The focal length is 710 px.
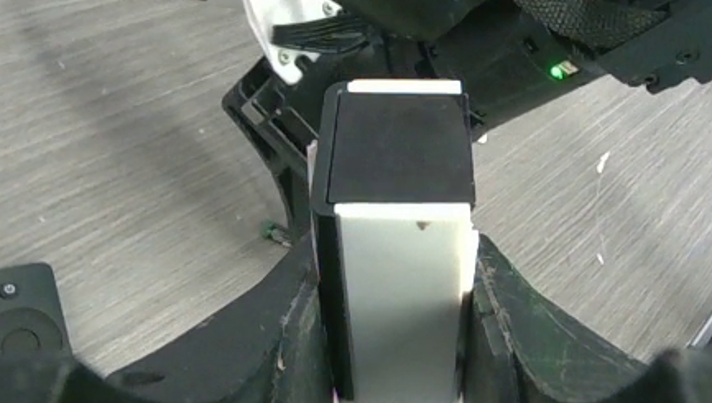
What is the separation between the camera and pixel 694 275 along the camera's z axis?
0.578 metres

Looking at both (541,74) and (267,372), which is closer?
(267,372)

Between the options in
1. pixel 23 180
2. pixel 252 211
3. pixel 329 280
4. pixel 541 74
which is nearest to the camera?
pixel 329 280

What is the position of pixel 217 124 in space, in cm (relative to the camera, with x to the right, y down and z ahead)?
(-7.8, -4.4, 41.0)

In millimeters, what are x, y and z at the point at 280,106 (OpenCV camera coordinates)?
(-30, -39, 287)

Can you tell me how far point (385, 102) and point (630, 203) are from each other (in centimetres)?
51.2

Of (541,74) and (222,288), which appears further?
(222,288)

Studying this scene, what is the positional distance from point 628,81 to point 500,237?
280 millimetres

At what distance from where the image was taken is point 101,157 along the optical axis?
14.55 inches

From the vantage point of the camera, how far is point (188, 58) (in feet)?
1.365

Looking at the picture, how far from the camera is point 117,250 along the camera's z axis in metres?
0.357

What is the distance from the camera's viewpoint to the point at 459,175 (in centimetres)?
10.0

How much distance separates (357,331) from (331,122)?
34 mm

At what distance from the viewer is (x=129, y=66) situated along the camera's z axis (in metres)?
0.395

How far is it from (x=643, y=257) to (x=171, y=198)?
14.62 inches

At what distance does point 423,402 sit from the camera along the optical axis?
5.11 inches

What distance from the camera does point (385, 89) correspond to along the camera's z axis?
0.368 ft

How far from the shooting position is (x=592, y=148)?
574 mm

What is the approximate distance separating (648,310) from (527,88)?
36.3 centimetres

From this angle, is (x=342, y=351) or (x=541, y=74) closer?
(x=342, y=351)

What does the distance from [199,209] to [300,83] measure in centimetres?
12.8

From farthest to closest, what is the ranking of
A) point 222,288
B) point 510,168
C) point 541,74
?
point 510,168, point 222,288, point 541,74

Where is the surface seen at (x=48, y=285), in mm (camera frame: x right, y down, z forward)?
(-134, 36, 324)
